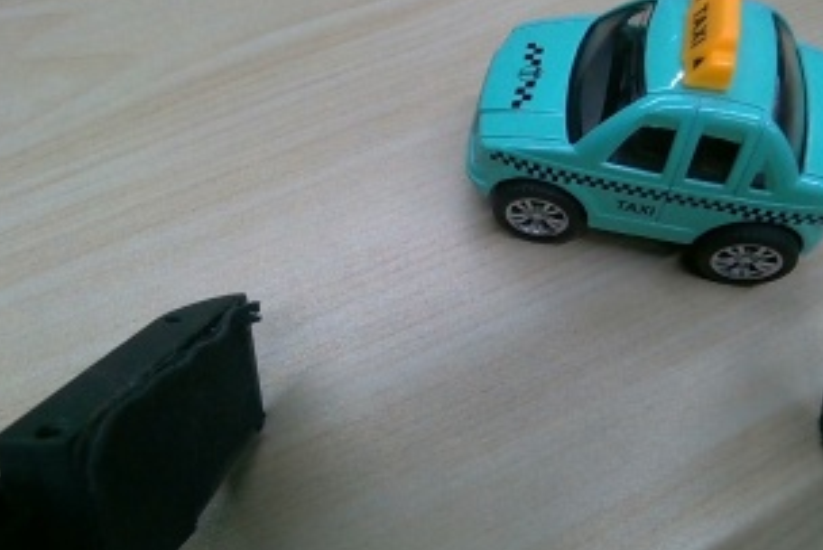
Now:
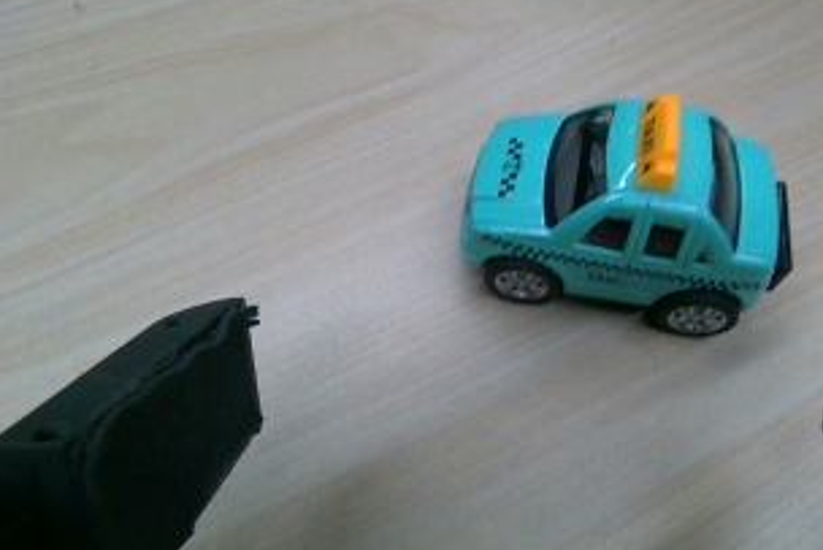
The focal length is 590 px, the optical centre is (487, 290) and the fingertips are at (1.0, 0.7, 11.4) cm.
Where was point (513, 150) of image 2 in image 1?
[530, 56]
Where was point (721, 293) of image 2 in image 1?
[779, 228]
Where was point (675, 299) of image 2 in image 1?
[722, 235]
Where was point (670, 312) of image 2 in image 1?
[714, 253]
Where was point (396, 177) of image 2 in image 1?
[395, 98]
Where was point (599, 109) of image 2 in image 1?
[637, 5]
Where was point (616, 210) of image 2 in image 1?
[656, 117]
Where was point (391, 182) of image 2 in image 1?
[389, 104]
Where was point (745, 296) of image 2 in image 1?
[808, 232]
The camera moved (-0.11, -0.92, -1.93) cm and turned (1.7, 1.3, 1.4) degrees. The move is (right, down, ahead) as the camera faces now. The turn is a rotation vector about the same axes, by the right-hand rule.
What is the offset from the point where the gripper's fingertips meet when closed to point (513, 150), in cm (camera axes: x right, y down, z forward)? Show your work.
In image 1: (530, 56)
Lens distortion: small
Corrected for the turn = (530, 56) rotated by (-1.7, -1.3, -1.4) degrees = (511, 76)
Disparity in y = 76 - 150 = -74 px
Pixels from centre = 76 - 290 = -214 px
Depth = (focal length * move down - pixels from centre * move ahead) / disparity = (590 * (-0.92) - (-214) * (-1.93)) / (-74) = (-542.8 - 413.02) / (-74) = -955.82 / (-74) = 12.9 cm
Right of the camera = (x - centre x) * depth / focal length = (513 - 487) * 12.9 / 590 = 0.6 cm
Down from the camera = (y - centre y) * depth / focal length = (150 - 290) * 12.9 / 590 = -3.1 cm
From the fingertips = (right, down, depth) - fingertips = (0.6, -3.1, 12.9) - (1.0, 0.7, 11.4) = (-0.4, -3.8, 1.5) cm
Would closing now pinch that exact spot? no
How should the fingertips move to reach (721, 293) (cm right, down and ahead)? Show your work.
In image 1: (779, 228)
Lens distortion: small
Corrected for the turn = (779, 228) rotated by (-1.7, -1.3, -1.4) degrees = (760, 239)
Disparity in y = 239 - 293 = -54 px
Pixels from centre = 239 - 290 = -51 px
Depth = (focal length * move down - pixels from centre * move ahead) / disparity = (590 * (-0.92) - (-51) * (-1.93)) / (-54) = (-542.8 - 98.43) / (-54) = -641.23 / (-54) = 11.9 cm
Right of the camera = (x - centre x) * depth / focal length = (721 - 487) * 11.9 / 590 = 4.7 cm
Down from the camera = (y - centre y) * depth / focal length = (293 - 290) * 11.9 / 590 = 0.1 cm
From the fingertips = (right, down, depth) - fingertips = (4.7, 0.1, 11.9) - (1.0, 0.7, 11.4) = (3.7, -0.6, 0.5) cm
Would closing now pinch that exact spot? maybe
